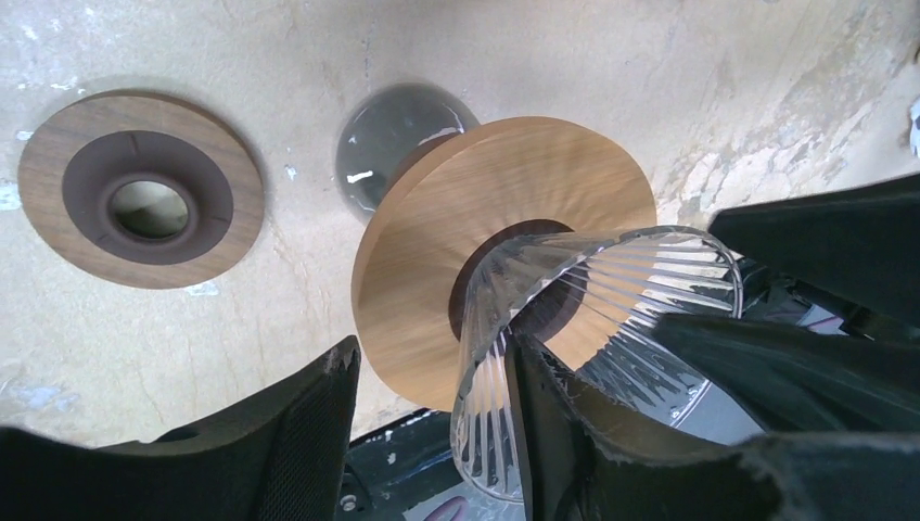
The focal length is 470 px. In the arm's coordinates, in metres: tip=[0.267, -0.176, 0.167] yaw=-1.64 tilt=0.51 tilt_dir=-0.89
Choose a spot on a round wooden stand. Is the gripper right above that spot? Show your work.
Round wooden stand: at (532, 168)
Going straight down, the gripper lands at: (428, 319)
Offset right in the picture ≈ 0.035 m
Offset up in the picture ≈ 0.050 m
Picture right, in the arm's axes = (cos(yaw), sin(yaw)) = (cos(-1.64), sin(-1.64)) = (-0.069, -0.998)
Picture up, in the arm's axes = (-sin(yaw), cos(yaw)) = (0.998, -0.069)
Move = offset right · picture right + offset up · picture up = 0.035 · (-0.069, -0.998) + 0.050 · (0.998, -0.069) = (0.047, -0.038) m
Target = tip + move = (0.267, -0.176) + (0.047, -0.038) = (0.314, -0.214) m
Distance to move = √(0.047² + (-0.038)²) = 0.060 m
Lined up (within 0.02 m)? 0.060 ≥ 0.02, so no
